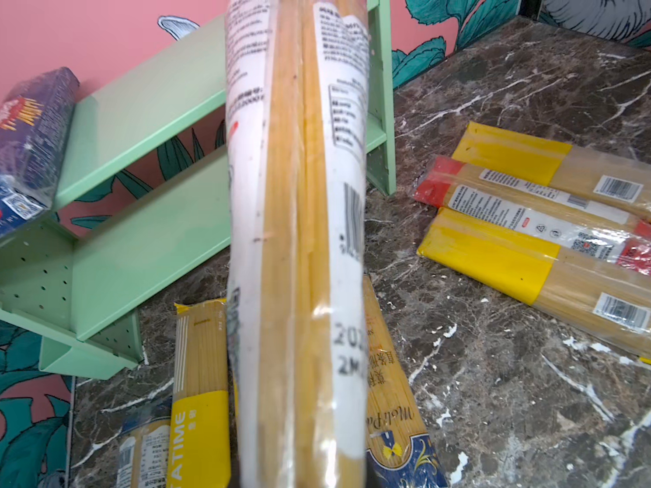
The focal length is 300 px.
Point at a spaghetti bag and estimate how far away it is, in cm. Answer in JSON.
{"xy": [644, 314], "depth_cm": 29.0}
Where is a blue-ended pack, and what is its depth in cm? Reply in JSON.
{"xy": [5, 179], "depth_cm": 22.7}
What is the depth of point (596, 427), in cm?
28.5
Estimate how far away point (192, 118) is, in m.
0.28
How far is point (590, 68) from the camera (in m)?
0.52
